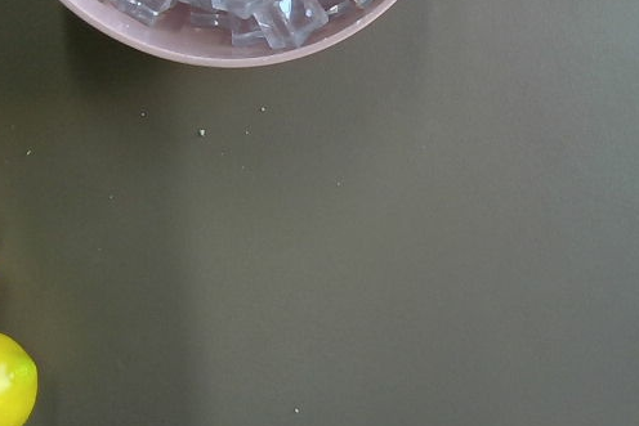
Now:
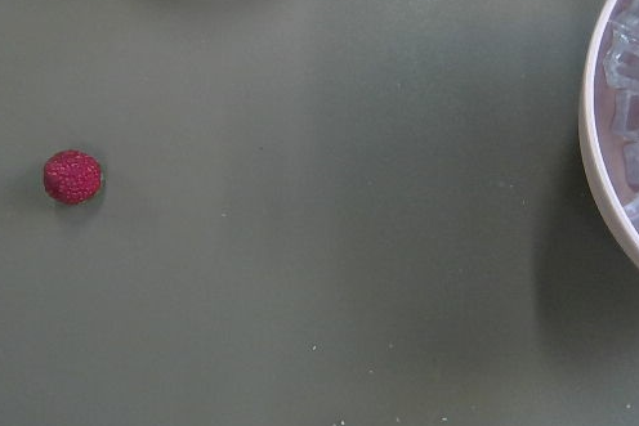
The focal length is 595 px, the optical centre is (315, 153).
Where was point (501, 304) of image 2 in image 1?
[34, 35]
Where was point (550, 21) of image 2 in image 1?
out of view
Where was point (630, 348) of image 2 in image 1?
[146, 66]
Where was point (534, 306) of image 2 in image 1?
[63, 36]
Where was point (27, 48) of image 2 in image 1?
out of view
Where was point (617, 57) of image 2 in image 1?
out of view
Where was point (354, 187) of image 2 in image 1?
out of view
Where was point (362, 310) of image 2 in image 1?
out of view
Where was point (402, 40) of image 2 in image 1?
out of view
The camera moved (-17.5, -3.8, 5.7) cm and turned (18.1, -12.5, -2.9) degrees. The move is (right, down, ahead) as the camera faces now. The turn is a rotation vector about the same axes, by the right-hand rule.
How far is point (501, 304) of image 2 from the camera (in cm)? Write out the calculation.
In image 1: (34, 35)
Lens distortion: small
Without the rotation = (34, 35) rotated by (-18.1, 12.5, 2.9) degrees = (185, 217)
Shift in x = 185 - 501 = -316 px
Pixels from centre = 185 - 315 = -130 px
Depth = (focal length × move right - pixels from centre × move ahead) / shift = (595 × (-17.5) - (-130) × 5.7) / (-316) = (-10412.5 - (-741)) / (-316) = -9671.5 / (-316) = 30.6 cm
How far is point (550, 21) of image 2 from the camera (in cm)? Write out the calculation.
In image 1: out of view, so can't triangulate
Depth by eye ≈ 33.6 cm
